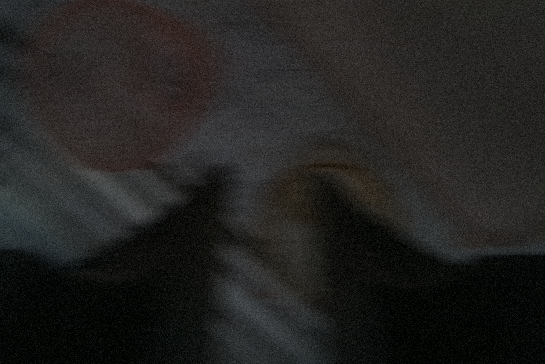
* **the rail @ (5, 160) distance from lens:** 0.316 m
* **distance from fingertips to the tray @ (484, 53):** 0.185 m
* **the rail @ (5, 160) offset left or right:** left: 0.185 m
